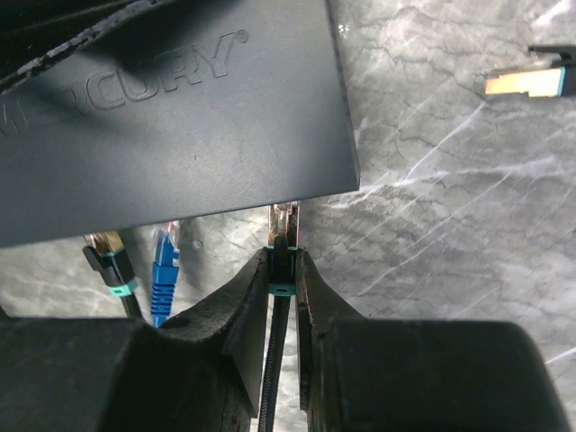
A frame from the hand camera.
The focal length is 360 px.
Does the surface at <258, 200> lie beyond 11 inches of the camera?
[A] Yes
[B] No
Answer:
[B] No
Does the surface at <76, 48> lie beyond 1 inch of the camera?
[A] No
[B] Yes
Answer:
[B] Yes
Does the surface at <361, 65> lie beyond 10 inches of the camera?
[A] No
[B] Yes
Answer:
[A] No
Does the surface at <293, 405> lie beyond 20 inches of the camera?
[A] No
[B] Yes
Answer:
[A] No
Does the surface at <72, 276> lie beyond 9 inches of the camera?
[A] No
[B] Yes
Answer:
[A] No
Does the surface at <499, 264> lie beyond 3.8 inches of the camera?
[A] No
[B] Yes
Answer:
[B] Yes
